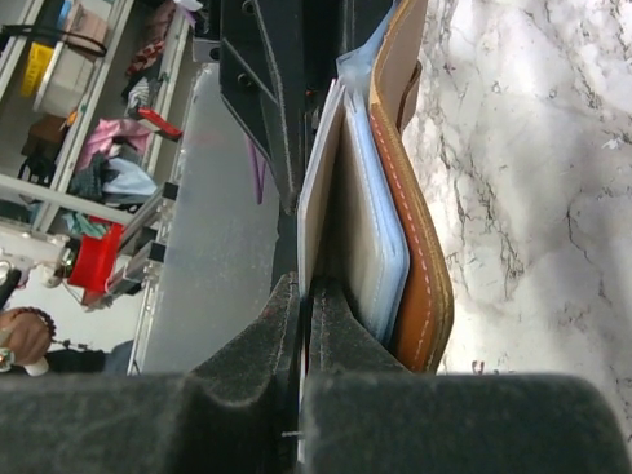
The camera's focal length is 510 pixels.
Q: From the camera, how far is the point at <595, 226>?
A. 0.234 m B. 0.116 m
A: A.
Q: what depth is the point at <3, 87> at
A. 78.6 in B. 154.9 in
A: A.
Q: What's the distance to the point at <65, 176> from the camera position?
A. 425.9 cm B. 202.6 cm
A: B.
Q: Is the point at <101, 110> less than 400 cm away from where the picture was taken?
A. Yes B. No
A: A.
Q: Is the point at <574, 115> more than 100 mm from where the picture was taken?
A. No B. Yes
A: B.
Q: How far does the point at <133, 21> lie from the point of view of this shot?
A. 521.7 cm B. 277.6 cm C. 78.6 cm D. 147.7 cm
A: B.
